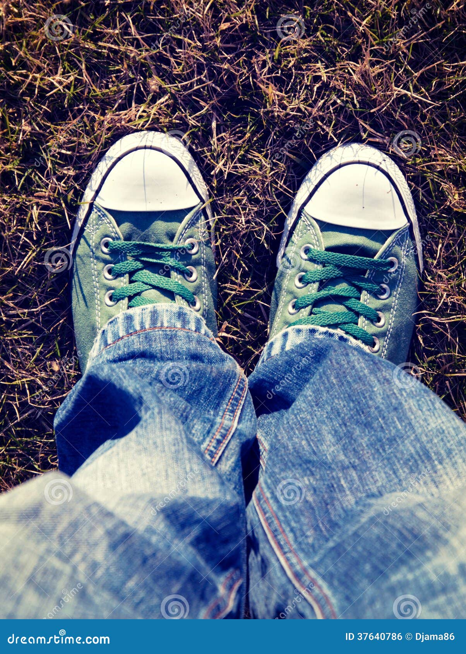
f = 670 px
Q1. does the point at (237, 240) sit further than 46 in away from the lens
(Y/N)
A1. N.

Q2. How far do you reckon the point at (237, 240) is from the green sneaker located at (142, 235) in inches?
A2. 2.8

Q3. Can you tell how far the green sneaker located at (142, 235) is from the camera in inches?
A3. 19.5

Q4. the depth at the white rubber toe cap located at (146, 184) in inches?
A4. 19.3

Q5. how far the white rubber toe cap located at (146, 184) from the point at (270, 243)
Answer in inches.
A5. 4.0

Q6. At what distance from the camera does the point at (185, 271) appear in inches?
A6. 19.4

